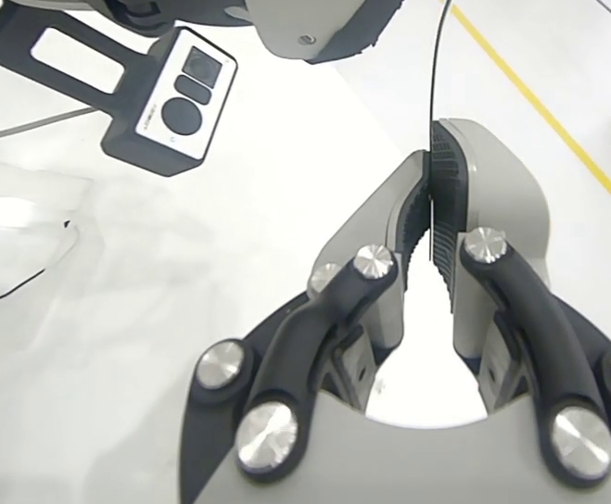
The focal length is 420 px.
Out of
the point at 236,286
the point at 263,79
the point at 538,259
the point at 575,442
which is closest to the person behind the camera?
the point at 575,442

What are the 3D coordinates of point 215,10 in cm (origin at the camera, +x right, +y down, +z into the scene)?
(-3.0, -7.9, 13.4)

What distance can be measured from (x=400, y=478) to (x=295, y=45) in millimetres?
129

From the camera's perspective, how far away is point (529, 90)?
6.000 feet

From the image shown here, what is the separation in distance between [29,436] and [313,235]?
20.2cm

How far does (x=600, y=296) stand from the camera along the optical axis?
1393 millimetres

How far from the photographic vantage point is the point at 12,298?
0.32 m

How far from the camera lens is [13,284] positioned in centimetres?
32.6

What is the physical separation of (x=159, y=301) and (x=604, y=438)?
1.042 ft

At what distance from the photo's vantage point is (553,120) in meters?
1.79

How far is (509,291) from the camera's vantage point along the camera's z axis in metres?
0.07

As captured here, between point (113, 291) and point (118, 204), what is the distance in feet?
0.21

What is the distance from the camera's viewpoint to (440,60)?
5.527 feet

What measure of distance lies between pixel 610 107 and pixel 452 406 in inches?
103.00

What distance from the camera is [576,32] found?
93.07 inches

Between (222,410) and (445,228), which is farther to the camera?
(445,228)

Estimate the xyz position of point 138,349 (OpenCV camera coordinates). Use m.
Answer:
(-0.097, 0.054, 0.329)

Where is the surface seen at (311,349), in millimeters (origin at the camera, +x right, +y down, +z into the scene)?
(2, 14, 73)

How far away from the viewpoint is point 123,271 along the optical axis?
1.127ft

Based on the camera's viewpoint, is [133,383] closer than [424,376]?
Yes

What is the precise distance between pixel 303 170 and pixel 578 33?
314.9 cm

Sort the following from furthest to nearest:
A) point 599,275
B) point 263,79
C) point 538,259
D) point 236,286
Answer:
point 599,275 > point 263,79 > point 236,286 > point 538,259

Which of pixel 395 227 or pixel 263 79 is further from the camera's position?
pixel 263 79
